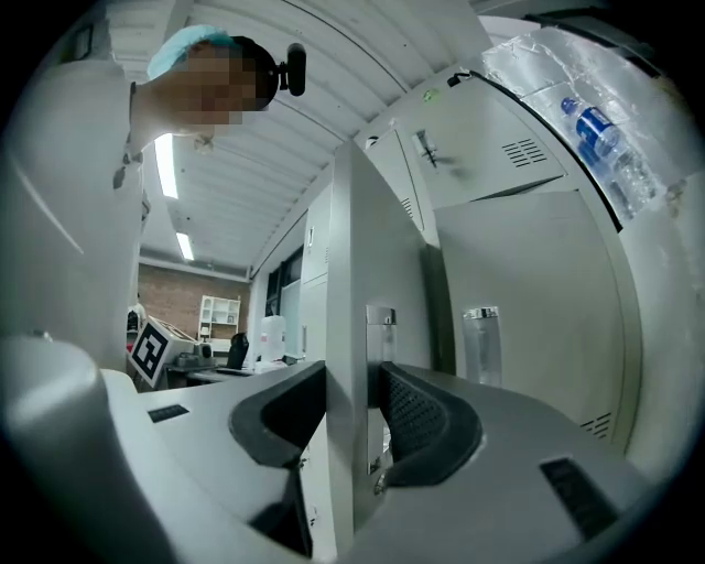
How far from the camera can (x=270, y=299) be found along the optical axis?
359.9 centimetres

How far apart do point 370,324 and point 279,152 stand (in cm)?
202.2

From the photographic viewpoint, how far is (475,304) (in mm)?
164

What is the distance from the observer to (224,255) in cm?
339.2

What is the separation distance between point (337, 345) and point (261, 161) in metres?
2.15

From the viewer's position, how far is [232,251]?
3278 millimetres

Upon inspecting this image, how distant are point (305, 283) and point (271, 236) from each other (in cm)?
271.3

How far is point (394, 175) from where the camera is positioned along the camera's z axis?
0.40 metres

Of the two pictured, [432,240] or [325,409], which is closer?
[325,409]

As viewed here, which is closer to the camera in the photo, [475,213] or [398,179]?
[475,213]

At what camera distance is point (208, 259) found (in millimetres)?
3471

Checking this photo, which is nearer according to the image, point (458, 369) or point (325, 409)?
point (325, 409)

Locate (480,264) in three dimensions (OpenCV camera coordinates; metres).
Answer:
(0.150, -0.020, 0.169)

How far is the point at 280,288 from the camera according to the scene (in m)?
3.17

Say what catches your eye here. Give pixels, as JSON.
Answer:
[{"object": "metal latch plate", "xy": [380, 335]}]

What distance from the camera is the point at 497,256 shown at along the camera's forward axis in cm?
16.0

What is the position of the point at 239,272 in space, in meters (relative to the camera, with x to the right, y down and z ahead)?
(-3.077, -0.249, 3.968)

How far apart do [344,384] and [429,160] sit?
41.6 cm
